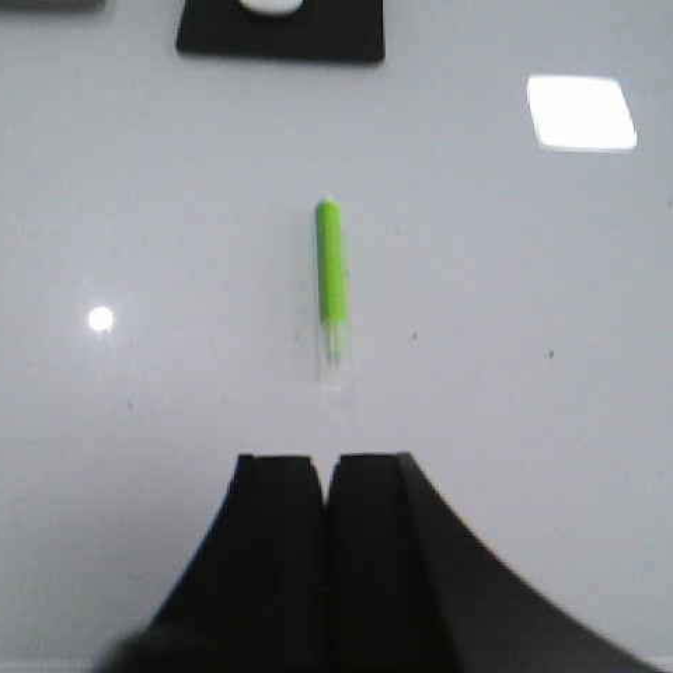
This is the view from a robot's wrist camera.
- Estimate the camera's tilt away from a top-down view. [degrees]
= 30
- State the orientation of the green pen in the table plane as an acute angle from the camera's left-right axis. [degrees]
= 88
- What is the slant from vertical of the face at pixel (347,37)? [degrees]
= 89
